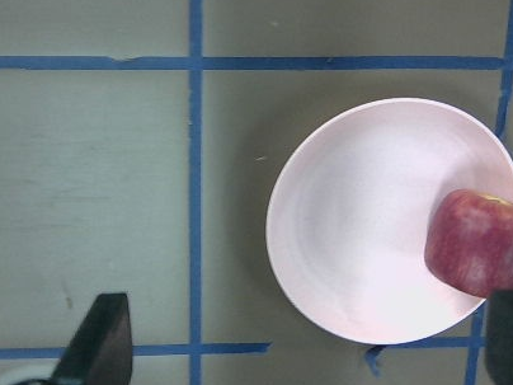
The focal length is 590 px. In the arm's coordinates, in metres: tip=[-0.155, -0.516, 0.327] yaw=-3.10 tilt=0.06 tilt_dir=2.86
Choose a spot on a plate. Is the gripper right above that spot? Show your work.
Plate: pixel (359, 189)
Spot straight below the gripper: (266, 125)
Offset right in the image ≈ 0.073 m
Offset up in the image ≈ -0.054 m
Image right, in the arm's axes = (cos(yaw), sin(yaw)) = (cos(-3.10), sin(-3.10)) = (-0.999, -0.042)
Image up, in the arm's axes = (-sin(yaw), cos(yaw)) = (0.042, -0.999)
Move = offset right × image right + offset up × image up = 0.073 × (-0.999, -0.042) + (-0.054) × (0.042, -0.999) = (-0.075, 0.051) m
Target = tip + move = (-0.155, -0.516) + (-0.075, 0.051) = (-0.230, -0.465) m
Length of the move = √((-0.075)² + 0.051²) = 0.091 m
Lined up (within 0.02 m)? 0.091 ≥ 0.02, so no
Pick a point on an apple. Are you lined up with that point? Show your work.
Apple: pixel (480, 238)
Spot straight below the gripper: (266, 125)
Offset right in the image ≈ 0.146 m
Offset up in the image ≈ -0.074 m
Image right, in the arm's axes = (cos(yaw), sin(yaw)) = (cos(-3.10), sin(-3.10)) = (-0.999, -0.042)
Image up, in the arm's axes = (-sin(yaw), cos(yaw)) = (0.042, -0.999)
Move = offset right × image right + offset up × image up = 0.146 × (-0.999, -0.042) + (-0.074) × (0.042, -0.999) = (-0.149, 0.068) m
Target = tip + move = (-0.155, -0.516) + (-0.149, 0.068) = (-0.304, -0.448) m
Length of the move = √((-0.149)² + 0.068²) = 0.164 m
Lined up (within 0.02 m)? 0.164 ≥ 0.02, so no
